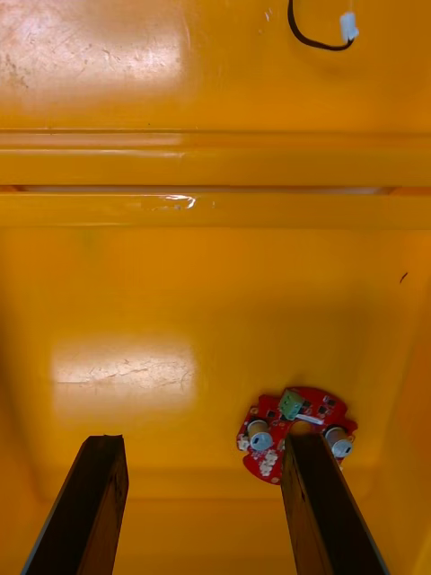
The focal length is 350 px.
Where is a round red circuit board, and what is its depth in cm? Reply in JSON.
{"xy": [321, 410], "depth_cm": 27.0}
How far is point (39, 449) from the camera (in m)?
0.29
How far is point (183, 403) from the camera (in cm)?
27.2
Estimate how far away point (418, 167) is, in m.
0.14
